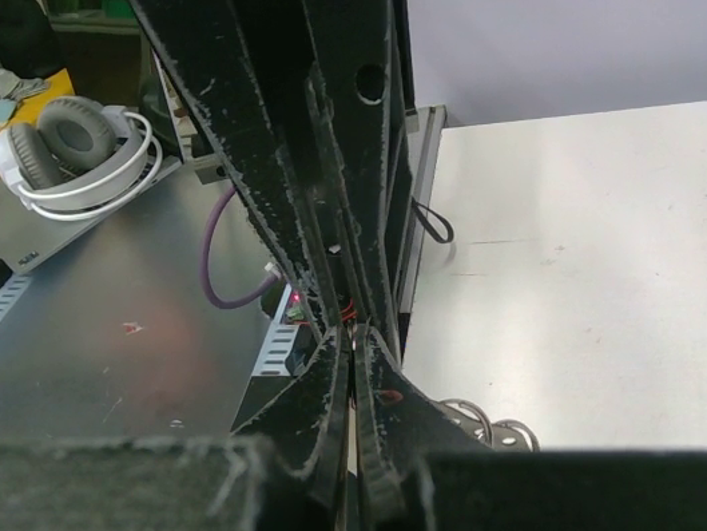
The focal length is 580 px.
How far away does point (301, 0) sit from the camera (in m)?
0.135

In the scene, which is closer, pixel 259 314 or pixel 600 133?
pixel 259 314

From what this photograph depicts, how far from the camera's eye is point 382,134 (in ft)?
0.485

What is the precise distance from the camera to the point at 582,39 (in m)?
0.649

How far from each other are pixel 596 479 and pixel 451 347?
427 mm

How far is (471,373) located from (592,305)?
0.111m

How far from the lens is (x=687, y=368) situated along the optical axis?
388 millimetres

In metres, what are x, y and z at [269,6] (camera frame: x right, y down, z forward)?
(-0.020, -0.061, 0.136)

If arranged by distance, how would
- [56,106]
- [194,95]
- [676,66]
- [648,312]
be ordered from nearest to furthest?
[194,95] < [648,312] < [676,66] < [56,106]

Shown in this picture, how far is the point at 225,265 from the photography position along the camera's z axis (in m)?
0.602

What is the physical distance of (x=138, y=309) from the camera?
58.3cm

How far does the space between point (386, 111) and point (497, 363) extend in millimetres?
317

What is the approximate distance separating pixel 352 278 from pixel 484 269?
36.9 cm

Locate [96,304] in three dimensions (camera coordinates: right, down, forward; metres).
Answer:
(-0.270, 0.041, 0.607)

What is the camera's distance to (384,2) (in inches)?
5.34

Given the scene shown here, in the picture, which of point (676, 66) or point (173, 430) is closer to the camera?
point (173, 430)

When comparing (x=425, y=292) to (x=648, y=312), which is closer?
(x=648, y=312)

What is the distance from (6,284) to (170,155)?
253 mm

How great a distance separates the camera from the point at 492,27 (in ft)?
2.166

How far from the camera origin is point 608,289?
453 mm

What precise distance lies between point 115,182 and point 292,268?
0.610m

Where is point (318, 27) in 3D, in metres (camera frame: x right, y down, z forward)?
(-0.008, -0.056, 0.135)

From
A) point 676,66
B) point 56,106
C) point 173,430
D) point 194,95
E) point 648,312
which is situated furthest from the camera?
point 56,106
